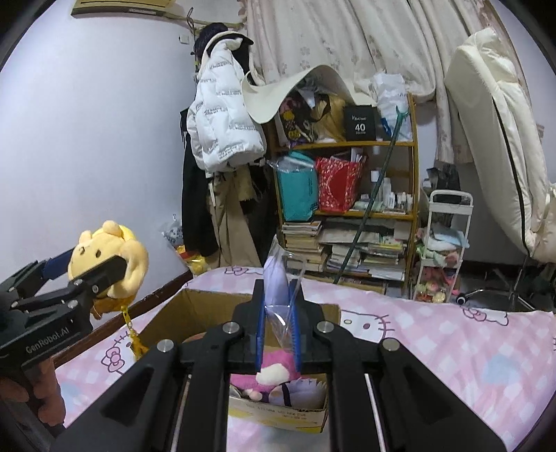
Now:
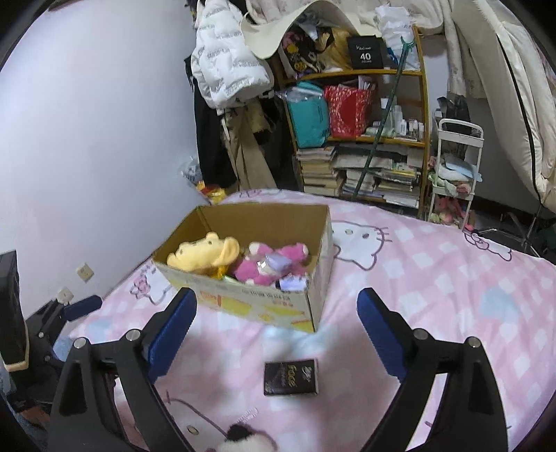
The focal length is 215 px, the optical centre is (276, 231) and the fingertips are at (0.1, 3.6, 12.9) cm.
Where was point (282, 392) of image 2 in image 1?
out of view
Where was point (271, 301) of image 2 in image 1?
[282, 415]
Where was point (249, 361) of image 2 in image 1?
out of view
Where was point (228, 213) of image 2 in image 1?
[219, 302]
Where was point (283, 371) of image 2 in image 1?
out of view
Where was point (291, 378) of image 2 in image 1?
out of view
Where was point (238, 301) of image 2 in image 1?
[237, 410]
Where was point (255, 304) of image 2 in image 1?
[259, 414]
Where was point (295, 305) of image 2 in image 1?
[308, 418]
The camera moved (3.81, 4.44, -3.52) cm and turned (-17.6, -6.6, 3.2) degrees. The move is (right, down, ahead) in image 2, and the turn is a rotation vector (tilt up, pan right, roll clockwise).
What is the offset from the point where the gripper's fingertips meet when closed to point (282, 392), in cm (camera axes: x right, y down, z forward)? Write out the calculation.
In image 1: out of view, so can't triangulate
Estimated depth ≈ 19.9 cm
Right of the camera ≈ 0.7 cm
Down from the camera ≈ 18.8 cm
Offset = (right, down, depth) − fingertips = (0.7, 18.8, 19.9) − (0.1, 3.6, 12.9) = (0.6, 15.2, 7.0) cm
Between the fingers? no
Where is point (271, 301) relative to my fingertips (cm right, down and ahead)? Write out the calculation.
In image 1: (282, 415)
Lens distortion: large, but it has little effect on this depth
Corrected for the turn = (282, 415) rotated by (17.6, 6.6, -3.2) degrees = (311, 322)
Shift in x = 311 − 271 = 40 px
Pixels from centre = 311 − 276 = 35 px
Depth = (focal length × move right − pixels from centre × move ahead) ÷ shift = (215 × 3.81 − 35 × (-3.52)) ÷ 40 = (819.15 − (-123.2)) ÷ 40 = 942.35 ÷ 40 = 23.6 cm
Right of the camera ≈ -0.5 cm
Down from the camera ≈ 8.0 cm
Offset = (right, down, depth) − fingertips = (-0.5, 8.0, 23.6) − (0.1, 3.6, 12.9) = (-0.6, 4.4, 10.7) cm
Between the fingers? no
